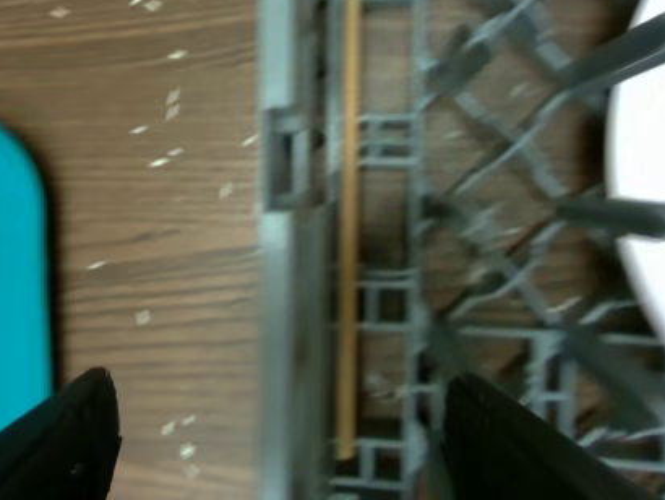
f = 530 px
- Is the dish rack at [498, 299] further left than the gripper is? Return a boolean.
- False
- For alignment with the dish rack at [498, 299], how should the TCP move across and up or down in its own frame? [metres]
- Right 0.095 m and down 0.060 m
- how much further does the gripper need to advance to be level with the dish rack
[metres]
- 0.119 m
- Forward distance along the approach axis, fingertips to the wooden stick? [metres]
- 0.104 m
